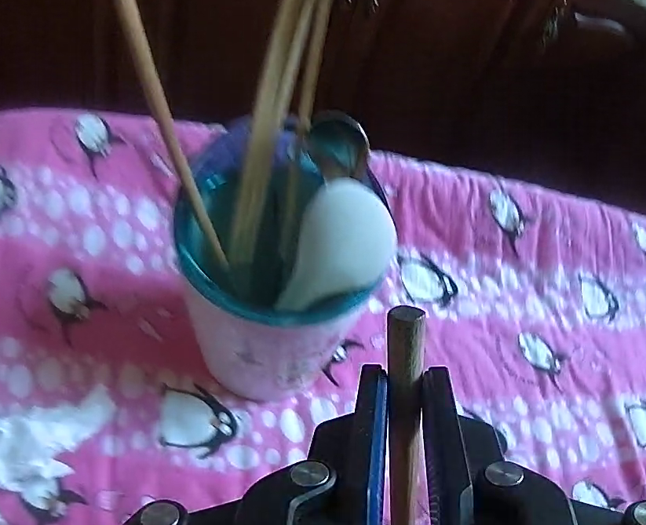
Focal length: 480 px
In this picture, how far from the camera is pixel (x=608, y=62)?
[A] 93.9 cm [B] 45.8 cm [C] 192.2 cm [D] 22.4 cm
[A]
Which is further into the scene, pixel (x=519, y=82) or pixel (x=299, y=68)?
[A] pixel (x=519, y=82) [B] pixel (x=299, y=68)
[A]
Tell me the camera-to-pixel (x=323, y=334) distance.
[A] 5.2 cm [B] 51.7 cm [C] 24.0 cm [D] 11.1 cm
[C]
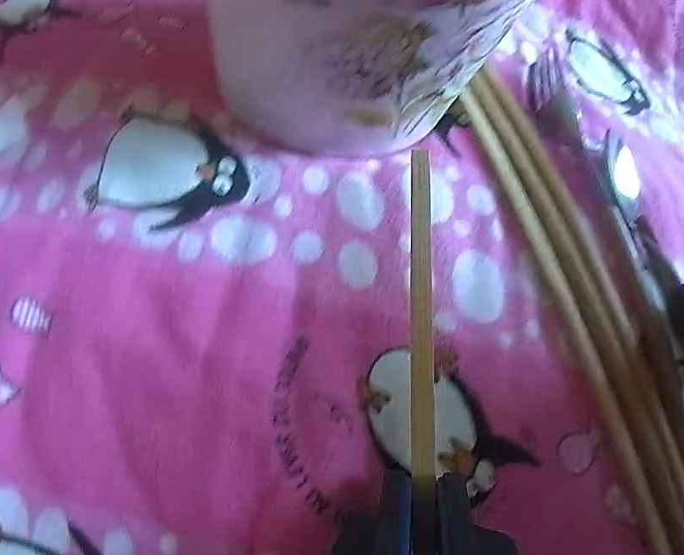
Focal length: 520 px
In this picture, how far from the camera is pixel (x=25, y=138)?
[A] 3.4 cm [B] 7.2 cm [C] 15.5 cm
[C]
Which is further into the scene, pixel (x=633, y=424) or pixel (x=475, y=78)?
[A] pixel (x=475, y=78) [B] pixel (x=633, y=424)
[A]
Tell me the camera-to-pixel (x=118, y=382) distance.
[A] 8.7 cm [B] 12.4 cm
[B]
